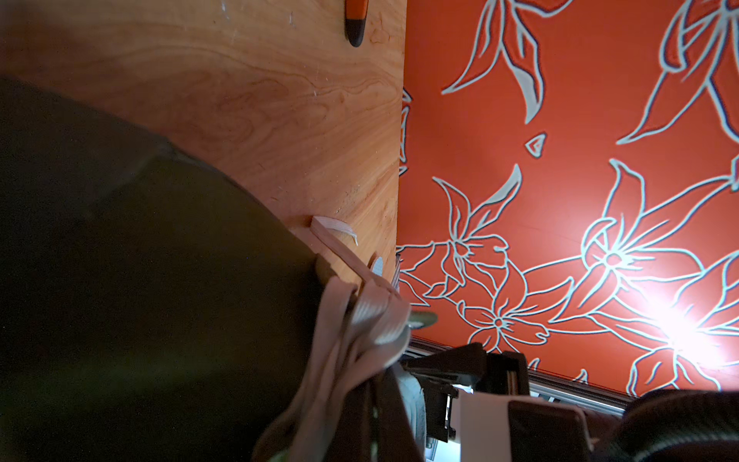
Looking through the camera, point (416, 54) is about 0.498m away.
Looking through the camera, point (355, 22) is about 0.218m away.
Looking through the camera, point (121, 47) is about 0.080m away.
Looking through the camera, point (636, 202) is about 0.483m away.
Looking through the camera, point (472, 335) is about 0.725m away.
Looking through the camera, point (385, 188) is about 0.429m away.
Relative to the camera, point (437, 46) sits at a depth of 0.482m.
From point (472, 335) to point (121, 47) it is 0.813m.
